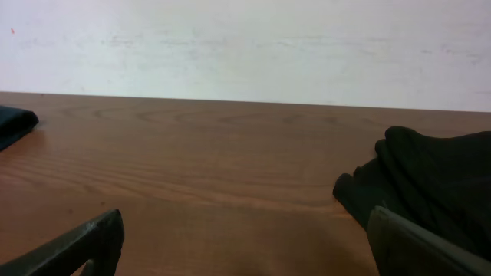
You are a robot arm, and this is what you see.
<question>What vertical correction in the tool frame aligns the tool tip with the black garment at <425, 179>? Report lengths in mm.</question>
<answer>down 108 mm</answer>
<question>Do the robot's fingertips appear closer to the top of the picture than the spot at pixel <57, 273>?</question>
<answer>yes</answer>
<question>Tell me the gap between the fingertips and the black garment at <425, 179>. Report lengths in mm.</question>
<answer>about 317 mm</answer>
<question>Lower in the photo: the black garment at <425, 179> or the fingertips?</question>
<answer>the fingertips</answer>
